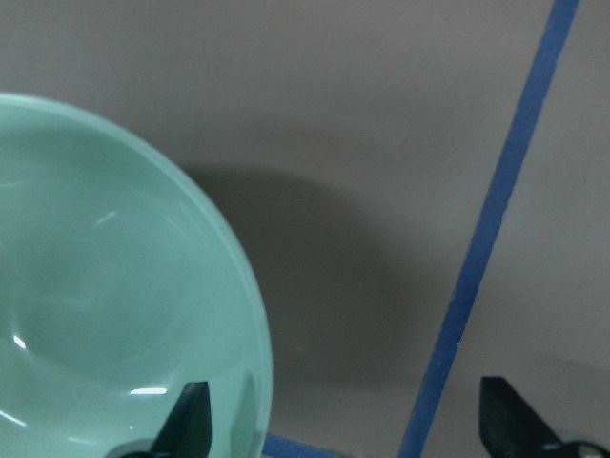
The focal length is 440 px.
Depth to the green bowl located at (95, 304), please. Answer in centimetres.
I'd estimate 18.0 cm.
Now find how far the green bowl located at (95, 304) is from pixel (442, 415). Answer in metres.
It's about 0.154 m.
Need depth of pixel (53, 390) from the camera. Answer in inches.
About 7.2 in.
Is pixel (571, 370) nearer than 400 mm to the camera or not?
Yes.
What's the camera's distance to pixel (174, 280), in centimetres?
Looks like 17.8 cm.
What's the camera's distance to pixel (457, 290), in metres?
About 0.186 m from the camera.
